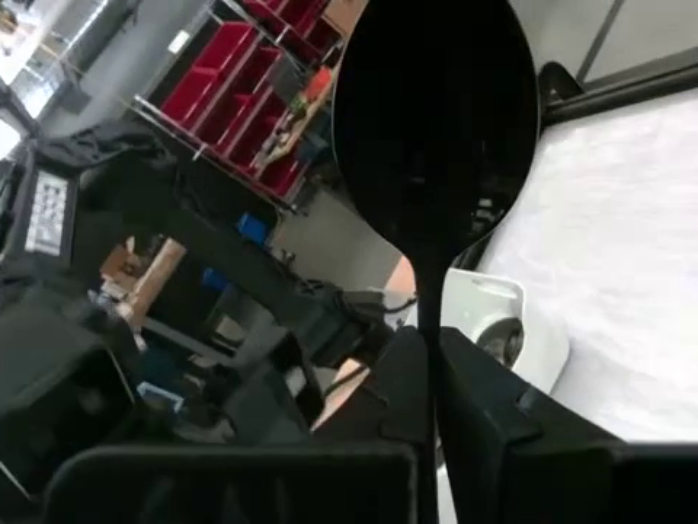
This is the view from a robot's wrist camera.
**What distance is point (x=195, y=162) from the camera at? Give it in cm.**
401.4 cm from the camera.

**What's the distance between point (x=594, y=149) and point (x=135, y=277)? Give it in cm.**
Roughly 253.3 cm in a straight line.

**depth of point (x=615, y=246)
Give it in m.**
0.419 m from the camera.

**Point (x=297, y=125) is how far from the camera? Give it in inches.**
Roughly 112.9 in from the viewpoint.

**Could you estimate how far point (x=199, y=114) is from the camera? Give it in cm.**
Its depth is about 399.4 cm.

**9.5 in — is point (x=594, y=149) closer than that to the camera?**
No

